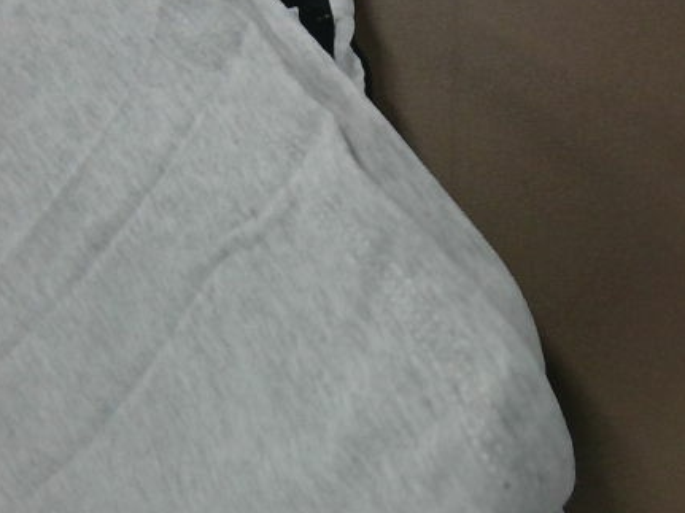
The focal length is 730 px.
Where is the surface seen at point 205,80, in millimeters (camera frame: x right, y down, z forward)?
(-43, -55, 233)

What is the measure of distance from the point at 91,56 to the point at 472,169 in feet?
0.433

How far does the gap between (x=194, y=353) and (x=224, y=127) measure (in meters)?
0.071

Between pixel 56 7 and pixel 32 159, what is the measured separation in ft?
0.170

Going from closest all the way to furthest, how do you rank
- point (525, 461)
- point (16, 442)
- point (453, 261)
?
point (525, 461), point (453, 261), point (16, 442)

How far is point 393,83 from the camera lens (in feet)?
0.724

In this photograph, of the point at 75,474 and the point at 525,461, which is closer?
the point at 525,461

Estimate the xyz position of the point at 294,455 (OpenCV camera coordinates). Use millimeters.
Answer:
(-13, 57, 215)

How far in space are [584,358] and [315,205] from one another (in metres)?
0.088

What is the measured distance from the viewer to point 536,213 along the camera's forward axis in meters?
0.209

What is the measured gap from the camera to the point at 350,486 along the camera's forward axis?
0.661 feet

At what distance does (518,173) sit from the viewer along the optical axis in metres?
0.210

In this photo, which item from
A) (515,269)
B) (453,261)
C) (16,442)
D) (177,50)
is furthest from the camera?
(16,442)

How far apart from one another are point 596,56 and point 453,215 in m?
0.065

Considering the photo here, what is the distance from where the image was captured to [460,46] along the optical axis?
0.705 ft

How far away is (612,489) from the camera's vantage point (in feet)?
0.667

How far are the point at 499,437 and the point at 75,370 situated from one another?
148 millimetres

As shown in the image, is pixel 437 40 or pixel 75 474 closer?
pixel 437 40

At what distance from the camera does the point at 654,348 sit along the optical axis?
0.655ft

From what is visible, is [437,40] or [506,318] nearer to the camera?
[506,318]

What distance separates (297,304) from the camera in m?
0.215

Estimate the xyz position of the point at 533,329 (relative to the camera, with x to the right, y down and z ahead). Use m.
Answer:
(0.047, 0.018, 0.179)

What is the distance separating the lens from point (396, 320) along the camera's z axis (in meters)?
0.194
